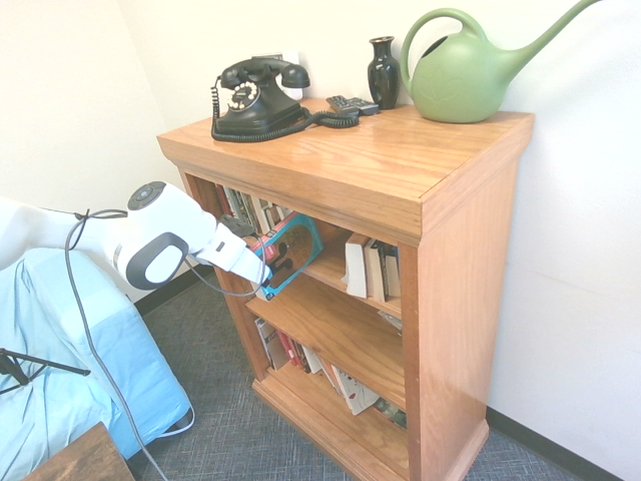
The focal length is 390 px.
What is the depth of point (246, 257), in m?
0.716
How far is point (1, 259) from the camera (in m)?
0.487
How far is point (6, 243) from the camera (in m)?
0.483
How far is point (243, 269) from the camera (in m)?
0.714
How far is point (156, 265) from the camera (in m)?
0.631
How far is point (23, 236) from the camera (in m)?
0.507
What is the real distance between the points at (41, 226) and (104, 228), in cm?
10.6
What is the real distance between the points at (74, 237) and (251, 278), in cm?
30.0
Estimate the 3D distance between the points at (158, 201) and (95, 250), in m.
0.170
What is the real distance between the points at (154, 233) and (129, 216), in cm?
4.8
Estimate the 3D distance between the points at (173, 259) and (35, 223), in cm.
19.3
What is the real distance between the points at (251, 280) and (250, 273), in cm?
1.5
